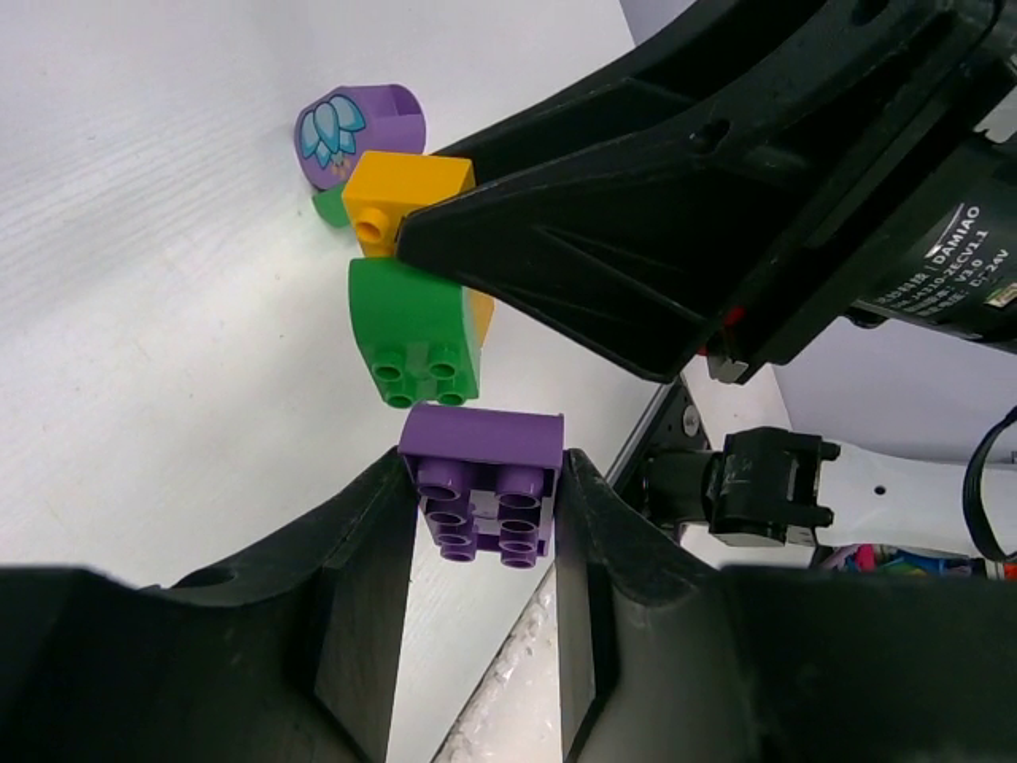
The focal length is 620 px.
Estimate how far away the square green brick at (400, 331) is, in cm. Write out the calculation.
Actual size: about 3.3 cm
Opposite edges: (355, 334), (474, 327)
Size in pixels = sqrt((474 - 355)^2 + (334 - 327)^2) = 119 px
Distance from the camera = focal length * actual size / size in pixels = 620 * 3.3 / 119 = 17.2 cm
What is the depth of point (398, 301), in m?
0.17
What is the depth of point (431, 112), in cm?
36.9
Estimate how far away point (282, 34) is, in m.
0.30
